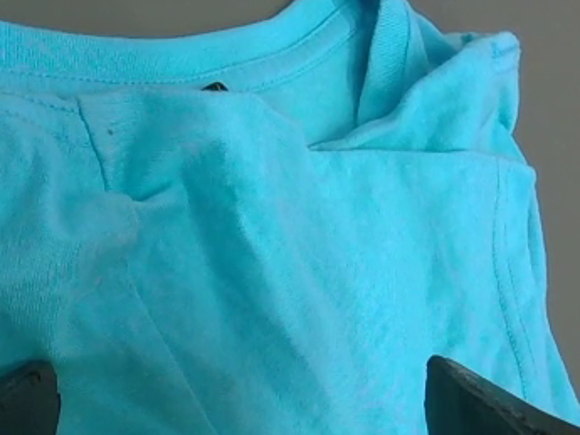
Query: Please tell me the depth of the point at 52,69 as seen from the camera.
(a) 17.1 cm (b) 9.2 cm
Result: a
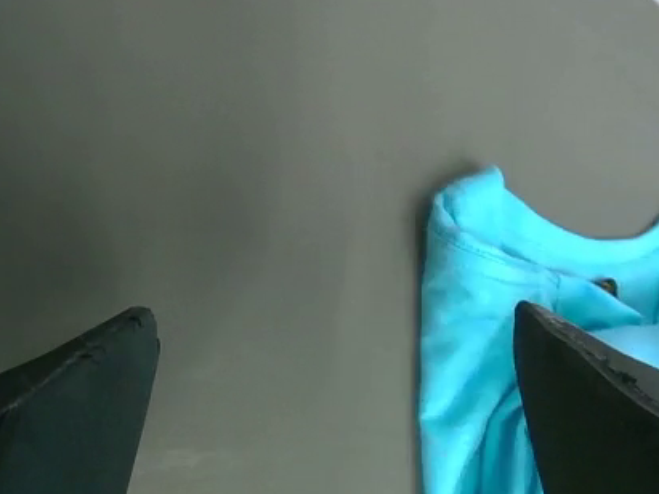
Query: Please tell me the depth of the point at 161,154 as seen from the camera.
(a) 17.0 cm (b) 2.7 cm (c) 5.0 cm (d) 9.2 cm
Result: a
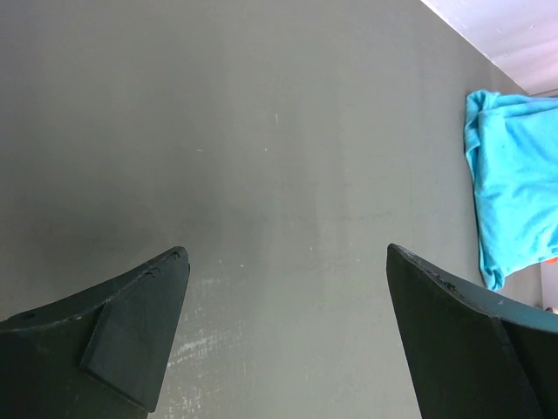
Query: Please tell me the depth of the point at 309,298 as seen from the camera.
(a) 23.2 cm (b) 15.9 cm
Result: a
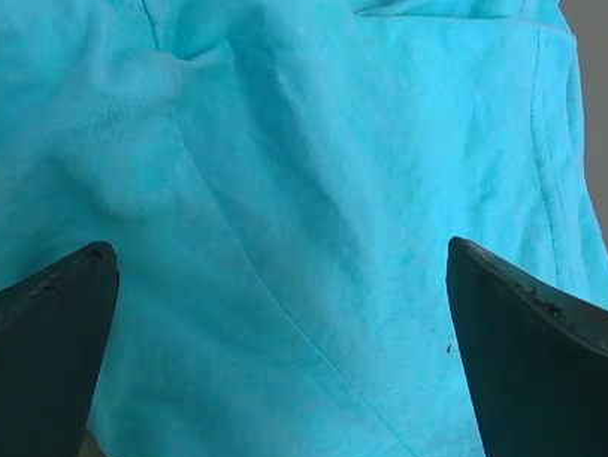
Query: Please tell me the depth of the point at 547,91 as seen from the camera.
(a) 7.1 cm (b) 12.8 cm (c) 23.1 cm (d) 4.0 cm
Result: c
